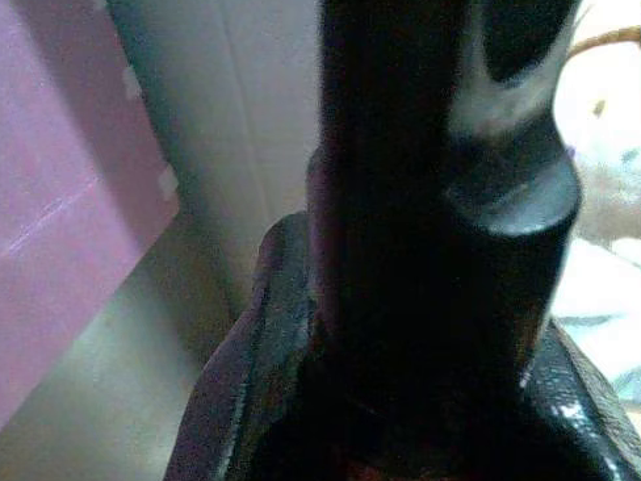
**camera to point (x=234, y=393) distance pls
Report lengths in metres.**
That's 0.060 metres.

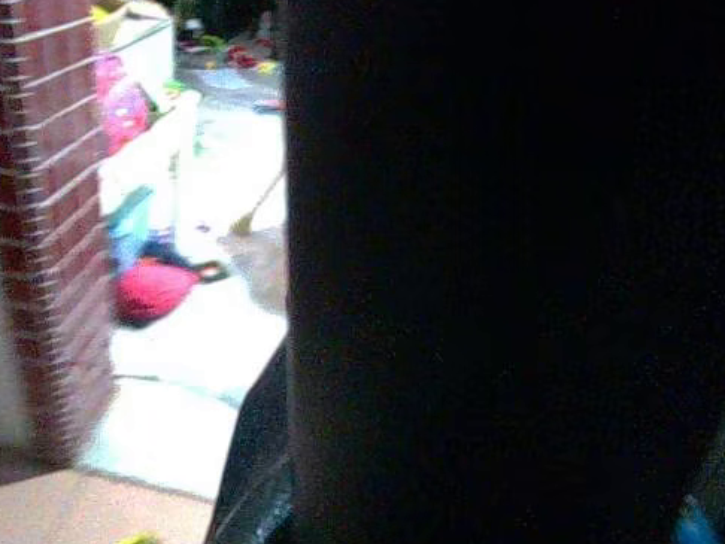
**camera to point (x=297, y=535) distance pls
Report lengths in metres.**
That's 0.068 metres.

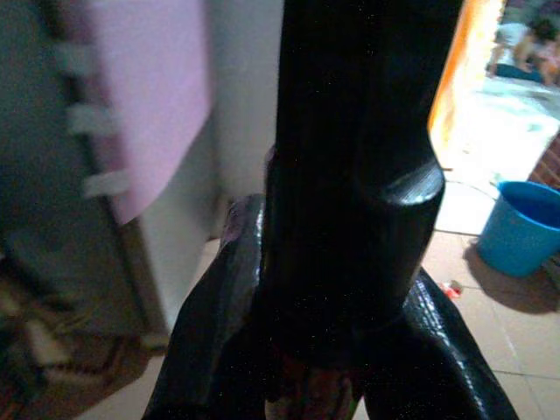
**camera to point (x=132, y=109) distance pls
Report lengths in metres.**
That's 0.505 metres.

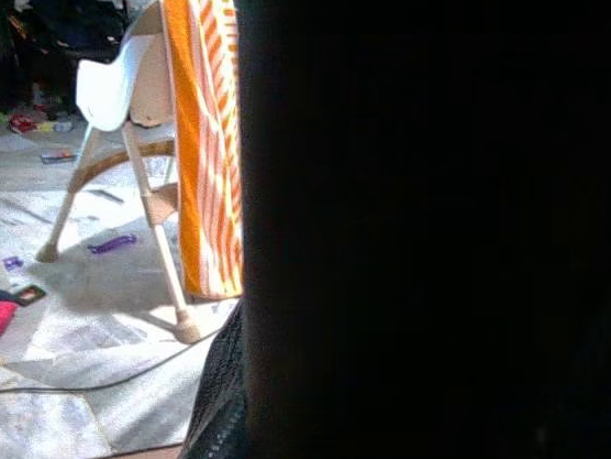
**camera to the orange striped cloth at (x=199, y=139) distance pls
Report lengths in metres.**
That's 1.109 metres.

